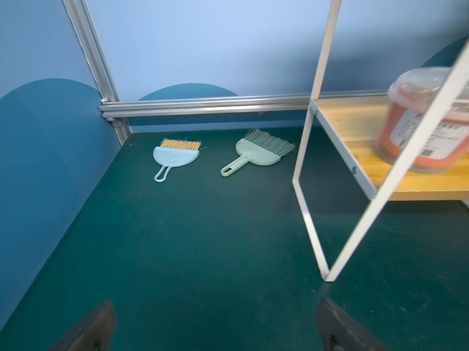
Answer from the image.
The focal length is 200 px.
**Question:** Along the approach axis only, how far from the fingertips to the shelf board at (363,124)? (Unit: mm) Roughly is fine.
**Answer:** Roughly 184 millimeters.

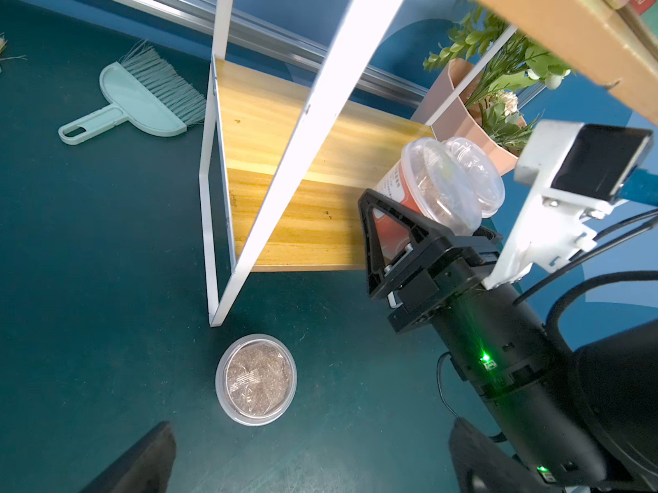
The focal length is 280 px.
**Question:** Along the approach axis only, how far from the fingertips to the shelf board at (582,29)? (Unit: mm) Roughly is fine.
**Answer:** Roughly 46 millimeters.

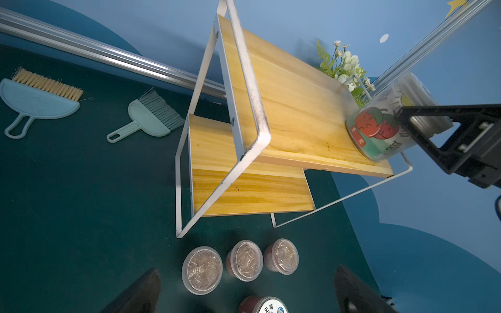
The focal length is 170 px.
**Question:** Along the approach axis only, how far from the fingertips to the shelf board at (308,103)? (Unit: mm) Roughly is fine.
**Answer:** Roughly 185 millimeters.

